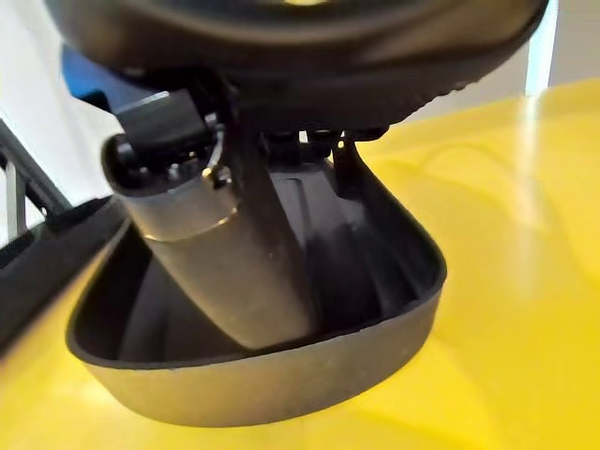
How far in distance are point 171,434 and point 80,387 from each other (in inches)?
2.38

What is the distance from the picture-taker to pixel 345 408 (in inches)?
3.39

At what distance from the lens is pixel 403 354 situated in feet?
0.286

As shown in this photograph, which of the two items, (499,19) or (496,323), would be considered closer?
(499,19)

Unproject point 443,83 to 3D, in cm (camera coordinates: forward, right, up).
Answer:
(5.6, 2.9, 3.0)

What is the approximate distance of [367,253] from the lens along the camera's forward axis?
5.22 inches

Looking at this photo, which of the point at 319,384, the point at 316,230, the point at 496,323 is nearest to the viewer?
the point at 319,384

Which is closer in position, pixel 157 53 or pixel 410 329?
pixel 157 53

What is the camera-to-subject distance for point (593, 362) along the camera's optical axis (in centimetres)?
8.3

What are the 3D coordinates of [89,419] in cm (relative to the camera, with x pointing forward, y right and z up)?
(11.0, -8.2, -7.2)

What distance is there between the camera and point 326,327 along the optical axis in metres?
0.092

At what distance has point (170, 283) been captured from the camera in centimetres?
14.1

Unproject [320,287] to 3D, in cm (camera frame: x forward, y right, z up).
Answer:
(12.2, 0.9, -2.3)

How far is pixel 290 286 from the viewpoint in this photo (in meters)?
0.068

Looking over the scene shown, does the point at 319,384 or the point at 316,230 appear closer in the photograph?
the point at 319,384

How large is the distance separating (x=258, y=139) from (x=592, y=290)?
13.0cm

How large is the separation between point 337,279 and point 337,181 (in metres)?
0.076

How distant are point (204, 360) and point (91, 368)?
1.39 inches

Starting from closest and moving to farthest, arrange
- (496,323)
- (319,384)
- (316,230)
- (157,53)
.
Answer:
(157,53)
(319,384)
(496,323)
(316,230)

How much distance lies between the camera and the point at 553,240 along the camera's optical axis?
0.128 meters

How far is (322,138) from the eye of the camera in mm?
116

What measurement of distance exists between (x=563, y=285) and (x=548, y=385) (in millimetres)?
46

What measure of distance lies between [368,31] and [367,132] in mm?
49
